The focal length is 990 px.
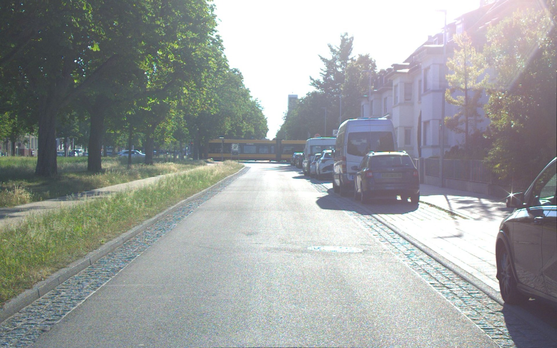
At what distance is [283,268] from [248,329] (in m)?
4.38

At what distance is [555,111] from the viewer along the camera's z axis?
23918mm

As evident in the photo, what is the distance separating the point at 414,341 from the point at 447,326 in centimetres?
91

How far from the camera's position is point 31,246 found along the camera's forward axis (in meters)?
13.6

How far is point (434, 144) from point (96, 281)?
48.0 metres

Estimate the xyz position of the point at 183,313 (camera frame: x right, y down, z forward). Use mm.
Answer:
(-865, 1319, 9194)

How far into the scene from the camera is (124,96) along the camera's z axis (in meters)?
46.7

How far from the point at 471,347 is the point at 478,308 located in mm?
2347

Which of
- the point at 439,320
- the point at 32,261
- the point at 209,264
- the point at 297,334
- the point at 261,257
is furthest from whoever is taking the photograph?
the point at 261,257

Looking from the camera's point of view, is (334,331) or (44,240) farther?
(44,240)

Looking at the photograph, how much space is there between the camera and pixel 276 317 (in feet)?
29.9

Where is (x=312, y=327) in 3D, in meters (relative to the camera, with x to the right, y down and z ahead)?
(0.31, 1.36, 8.62)

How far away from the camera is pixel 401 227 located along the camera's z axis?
2049 centimetres

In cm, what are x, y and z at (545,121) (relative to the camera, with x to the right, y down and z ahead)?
(661, -119, 2440)

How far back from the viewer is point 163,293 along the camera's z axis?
1059cm

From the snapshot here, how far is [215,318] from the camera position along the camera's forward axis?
352 inches

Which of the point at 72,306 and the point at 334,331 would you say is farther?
the point at 72,306

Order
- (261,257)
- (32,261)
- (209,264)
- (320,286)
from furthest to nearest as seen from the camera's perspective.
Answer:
1. (261,257)
2. (209,264)
3. (32,261)
4. (320,286)

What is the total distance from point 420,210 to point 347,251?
11.8 metres

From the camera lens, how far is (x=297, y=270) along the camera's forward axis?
12.7 m

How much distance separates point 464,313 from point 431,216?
14.6 metres

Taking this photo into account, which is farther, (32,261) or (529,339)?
(32,261)

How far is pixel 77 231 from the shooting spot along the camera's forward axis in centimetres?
1648
